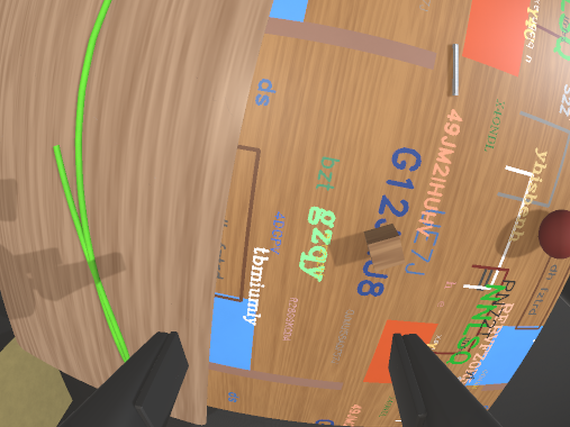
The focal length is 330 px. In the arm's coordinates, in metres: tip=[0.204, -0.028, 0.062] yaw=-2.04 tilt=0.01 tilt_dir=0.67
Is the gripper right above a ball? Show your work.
Ball: pixel (561, 234)
Spot straight below the gripper: (303, 201)
Offset right in the image ≈ 0.181 m
Offset up in the image ≈ -0.017 m
Image right, in the arm's axes = (cos(yaw), sin(yaw)) = (cos(-2.04), sin(-2.04)) = (-0.452, -0.892)
Image up, in the arm's axes = (-sin(yaw), cos(yaw)) = (0.892, -0.452)
Move = offset right × image right + offset up × image up = 0.181 × (-0.452, -0.892) + (-0.017) × (0.892, -0.452) = (-0.097, -0.154) m
New position = tip + move = (0.204, -0.028) + (-0.097, -0.154) = (0.107, -0.182) m
Distance to move = √((-0.097)² + (-0.154)²) = 0.182 m
Lined up (within 0.02 m)? 0.182 ≥ 0.02, so no
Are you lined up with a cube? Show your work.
Cube: pixel (385, 247)
Spot straight below the gripper: (303, 201)
Offset right in the image ≈ 0.051 m
Offset up in the image ≈ -0.025 m
Image right, in the arm's axes = (cos(yaw), sin(yaw)) = (cos(-2.04), sin(-2.04)) = (-0.452, -0.892)
Image up, in the arm's axes = (-sin(yaw), cos(yaw)) = (0.892, -0.452)
Move = offset right × image right + offset up × image up = 0.051 × (-0.452, -0.892) + (-0.025) × (0.892, -0.452) = (-0.045, -0.034) m
New position = tip + move = (0.204, -0.028) + (-0.045, -0.034) = (0.159, -0.062) m
Distance to move = √((-0.045)² + (-0.034)²) = 0.056 m
Lined up (within 0.02 m)? 0.056 ≥ 0.02, so no
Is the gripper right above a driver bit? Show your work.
Driver bit: pixel (455, 69)
Spot straight below the gripper: (303, 201)
Offset right in the image ≈ 0.097 m
Offset up in the image ≈ 0.087 m
Image right, in the arm's axes = (cos(yaw), sin(yaw)) = (cos(-2.04), sin(-2.04)) = (-0.452, -0.892)
Image up, in the arm's axes = (-sin(yaw), cos(yaw)) = (0.892, -0.452)
Move = offset right × image right + offset up × image up = 0.097 × (-0.452, -0.892) + 0.087 × (0.892, -0.452) = (0.034, -0.126) m
New position = tip + move = (0.204, -0.028) + (0.034, -0.126) = (0.238, -0.154) m
Distance to move = √(0.034² + (-0.126)²) = 0.131 m
Lined up (within 0.02 m)? 0.131 ≥ 0.02, so no
